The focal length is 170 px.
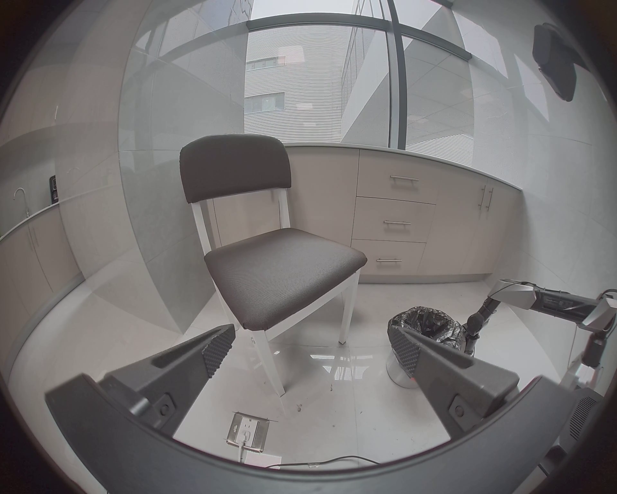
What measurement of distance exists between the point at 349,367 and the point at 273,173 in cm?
79.6

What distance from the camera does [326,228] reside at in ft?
2.789

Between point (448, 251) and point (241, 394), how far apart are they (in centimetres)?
126.7

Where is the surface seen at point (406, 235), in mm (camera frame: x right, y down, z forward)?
(532, -63, 831)

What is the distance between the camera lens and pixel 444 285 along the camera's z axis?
39.01 inches

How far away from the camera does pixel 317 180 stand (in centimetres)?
75.1

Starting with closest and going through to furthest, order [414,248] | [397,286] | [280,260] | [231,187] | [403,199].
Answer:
[280,260], [231,187], [403,199], [414,248], [397,286]

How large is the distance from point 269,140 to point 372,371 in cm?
96.1

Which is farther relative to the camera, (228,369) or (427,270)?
(427,270)

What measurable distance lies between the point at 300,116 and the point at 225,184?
0.987 meters

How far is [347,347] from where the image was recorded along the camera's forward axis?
0.639 meters

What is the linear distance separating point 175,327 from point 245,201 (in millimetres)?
709

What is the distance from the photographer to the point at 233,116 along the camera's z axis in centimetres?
91.8

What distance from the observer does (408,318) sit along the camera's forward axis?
48.9 centimetres

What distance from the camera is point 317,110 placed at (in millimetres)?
1016

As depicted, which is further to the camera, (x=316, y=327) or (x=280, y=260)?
(x=316, y=327)

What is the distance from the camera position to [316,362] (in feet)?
1.898

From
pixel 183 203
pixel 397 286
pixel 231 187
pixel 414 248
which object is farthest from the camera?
pixel 397 286

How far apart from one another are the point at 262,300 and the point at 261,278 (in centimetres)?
6.9

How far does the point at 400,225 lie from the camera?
809 mm

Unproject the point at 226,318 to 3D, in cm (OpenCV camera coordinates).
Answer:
(-42.6, 37.1, 77.3)

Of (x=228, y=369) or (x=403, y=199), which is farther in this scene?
(x=403, y=199)

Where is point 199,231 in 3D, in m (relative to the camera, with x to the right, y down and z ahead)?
(-0.348, -0.050, 0.472)
